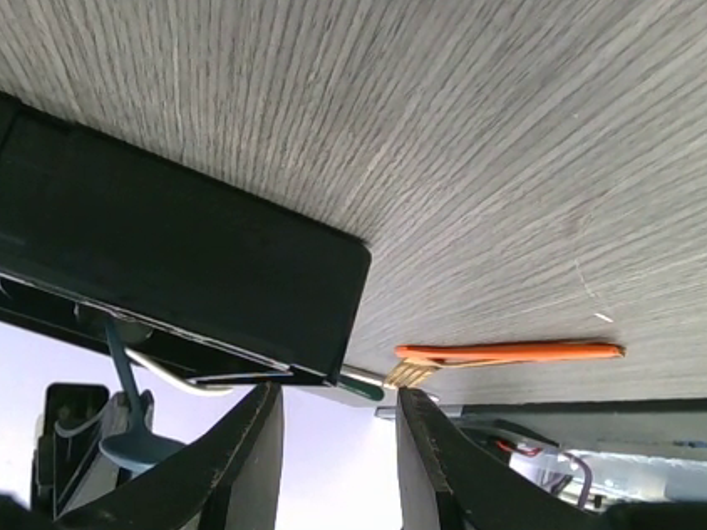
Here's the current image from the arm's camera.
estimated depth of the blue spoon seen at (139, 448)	310 mm.
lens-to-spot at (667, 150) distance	131 mm.
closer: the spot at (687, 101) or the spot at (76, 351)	The spot at (687, 101).
